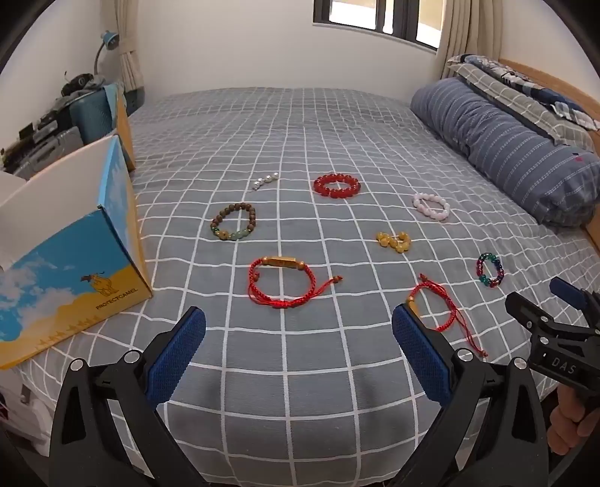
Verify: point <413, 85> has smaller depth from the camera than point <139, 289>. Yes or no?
no
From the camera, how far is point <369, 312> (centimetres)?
20.0
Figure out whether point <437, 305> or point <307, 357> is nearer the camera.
point <307, 357>
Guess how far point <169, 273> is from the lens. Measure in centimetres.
22.3
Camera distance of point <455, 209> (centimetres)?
34.5
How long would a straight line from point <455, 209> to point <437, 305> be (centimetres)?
23.3
